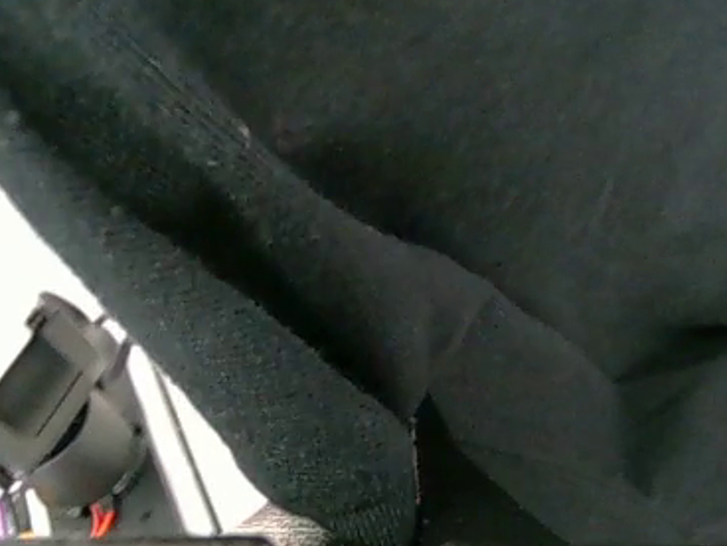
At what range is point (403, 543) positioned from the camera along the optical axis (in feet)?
0.26

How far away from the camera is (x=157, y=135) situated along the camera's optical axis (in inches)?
3.49

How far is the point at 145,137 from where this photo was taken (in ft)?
0.29

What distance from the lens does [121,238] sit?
0.08 m

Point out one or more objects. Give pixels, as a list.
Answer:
- t-shirt [558,127]

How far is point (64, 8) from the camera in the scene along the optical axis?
0.09 metres

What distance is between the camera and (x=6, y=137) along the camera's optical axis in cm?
8.2

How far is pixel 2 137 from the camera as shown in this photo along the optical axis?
0.08 m

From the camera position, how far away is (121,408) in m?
0.48

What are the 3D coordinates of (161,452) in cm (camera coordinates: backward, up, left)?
(-45.9, -10.6, 11.9)
